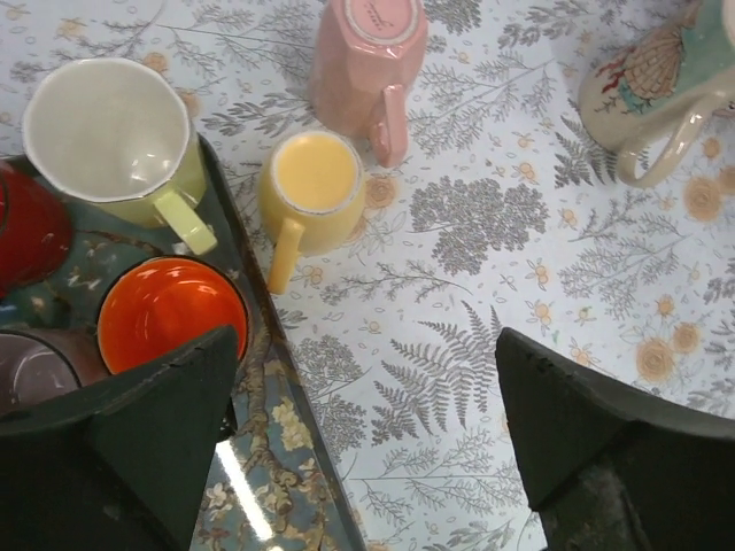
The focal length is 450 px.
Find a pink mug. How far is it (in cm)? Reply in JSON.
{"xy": [371, 40], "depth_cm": 27.7}
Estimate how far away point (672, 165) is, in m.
0.361
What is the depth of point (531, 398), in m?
0.115
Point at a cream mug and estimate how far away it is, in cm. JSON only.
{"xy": [312, 180], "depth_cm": 27.4}
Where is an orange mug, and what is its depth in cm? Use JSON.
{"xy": [169, 299], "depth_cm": 32.5}
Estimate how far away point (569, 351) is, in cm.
41.0
